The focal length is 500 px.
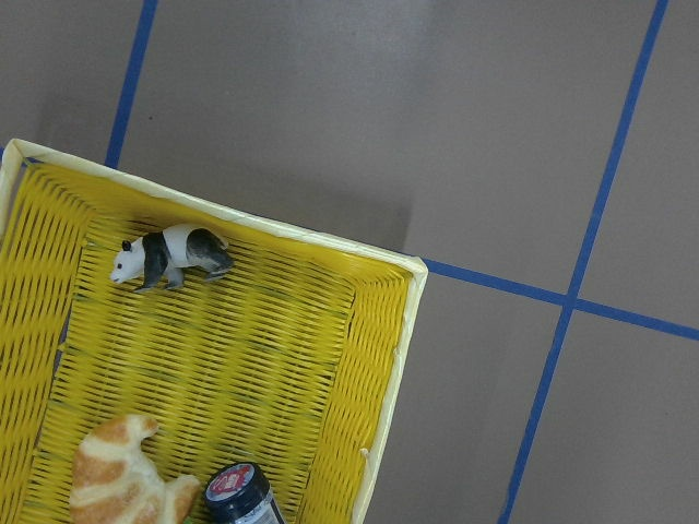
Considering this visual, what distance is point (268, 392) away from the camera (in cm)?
41.5

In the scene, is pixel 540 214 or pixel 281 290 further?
pixel 540 214

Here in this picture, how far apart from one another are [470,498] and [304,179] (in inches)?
12.54

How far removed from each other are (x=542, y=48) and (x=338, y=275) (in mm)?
254

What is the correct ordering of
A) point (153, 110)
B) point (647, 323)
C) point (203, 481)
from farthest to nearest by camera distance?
point (647, 323) > point (203, 481) > point (153, 110)

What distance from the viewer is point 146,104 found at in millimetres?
390

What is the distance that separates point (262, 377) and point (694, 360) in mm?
394

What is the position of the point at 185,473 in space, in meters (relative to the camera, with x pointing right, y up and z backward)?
(-0.136, -0.176, -0.415)

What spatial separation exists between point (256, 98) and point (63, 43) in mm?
148

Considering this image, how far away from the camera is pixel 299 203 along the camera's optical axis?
411 millimetres

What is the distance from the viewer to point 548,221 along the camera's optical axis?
0.436 metres

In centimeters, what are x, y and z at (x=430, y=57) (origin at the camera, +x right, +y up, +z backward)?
(6.6, 16.5, -41.0)

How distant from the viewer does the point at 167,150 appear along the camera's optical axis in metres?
0.395

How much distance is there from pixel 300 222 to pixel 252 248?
1.75 inches

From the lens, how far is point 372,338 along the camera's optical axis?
383mm

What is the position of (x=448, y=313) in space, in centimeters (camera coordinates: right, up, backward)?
(8.5, -4.6, -43.3)

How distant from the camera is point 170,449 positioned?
16.12 inches

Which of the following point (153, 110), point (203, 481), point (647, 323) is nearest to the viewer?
point (153, 110)

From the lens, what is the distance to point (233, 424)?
0.415 m

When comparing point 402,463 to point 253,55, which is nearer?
point 253,55

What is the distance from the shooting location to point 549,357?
44.9 cm

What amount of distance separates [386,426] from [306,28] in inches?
12.20

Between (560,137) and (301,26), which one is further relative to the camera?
(560,137)
